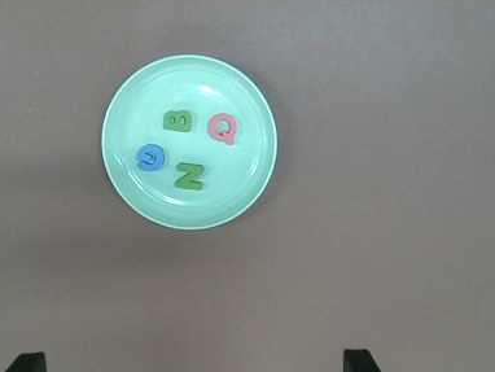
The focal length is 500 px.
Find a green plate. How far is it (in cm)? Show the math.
Position in the image: (189, 135)
Edges: (103, 141), (276, 141)
Span in pixels = 276 - 103 = 173 px
Actual span ~ 19.7 cm
Distance = focal length * actual span / span in pixels = 500 * 19.7 / 173 = 56.9 cm
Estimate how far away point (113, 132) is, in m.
0.57
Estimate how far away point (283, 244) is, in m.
0.61
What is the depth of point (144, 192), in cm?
59.1
